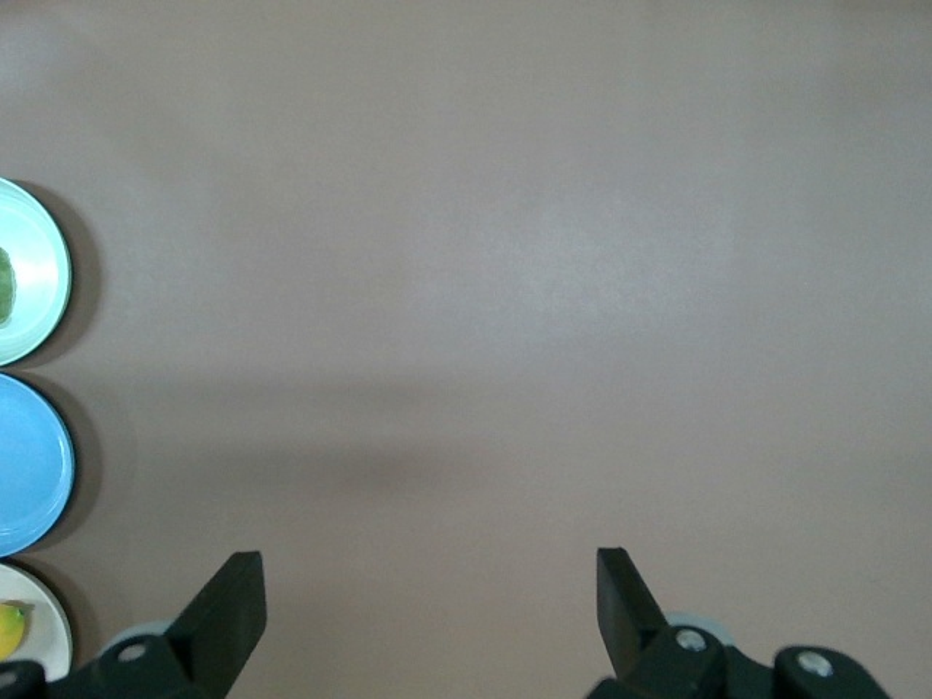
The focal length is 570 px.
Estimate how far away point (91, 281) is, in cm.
59.0
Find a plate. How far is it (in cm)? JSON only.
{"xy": [34, 251], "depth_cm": 57.3}
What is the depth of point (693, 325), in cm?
58.0
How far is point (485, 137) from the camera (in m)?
0.573
